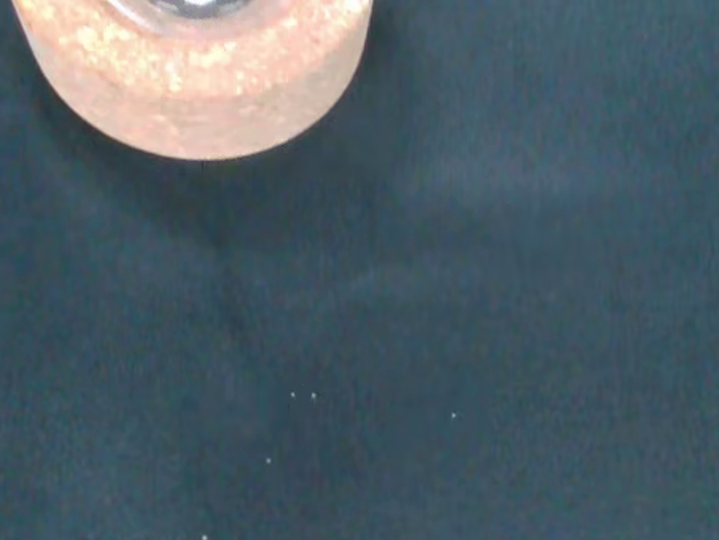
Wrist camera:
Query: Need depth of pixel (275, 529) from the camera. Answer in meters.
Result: roughly 0.194 m
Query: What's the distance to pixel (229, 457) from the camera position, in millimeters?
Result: roughly 198 mm
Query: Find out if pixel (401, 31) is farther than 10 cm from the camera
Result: yes
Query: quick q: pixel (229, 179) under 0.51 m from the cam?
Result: yes
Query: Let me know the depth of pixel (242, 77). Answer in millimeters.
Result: roughly 190 mm
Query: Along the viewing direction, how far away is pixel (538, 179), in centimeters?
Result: roughly 22.4 cm
